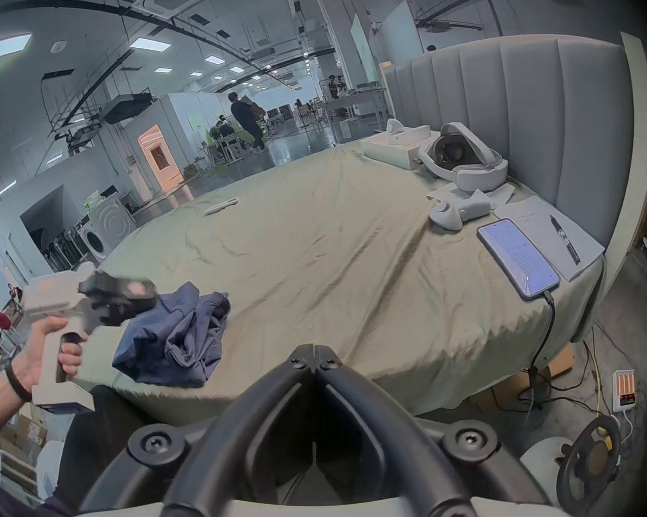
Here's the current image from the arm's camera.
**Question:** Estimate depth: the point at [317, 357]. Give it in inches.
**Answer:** 3.7 in

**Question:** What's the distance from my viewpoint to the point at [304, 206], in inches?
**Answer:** 23.9 in

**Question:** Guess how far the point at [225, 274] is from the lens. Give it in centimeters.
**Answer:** 45.7 cm

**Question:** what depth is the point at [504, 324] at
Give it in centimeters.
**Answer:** 21.0 cm

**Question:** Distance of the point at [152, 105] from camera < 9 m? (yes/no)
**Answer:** Yes

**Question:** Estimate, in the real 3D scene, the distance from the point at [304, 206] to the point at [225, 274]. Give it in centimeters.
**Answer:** 28.0 cm

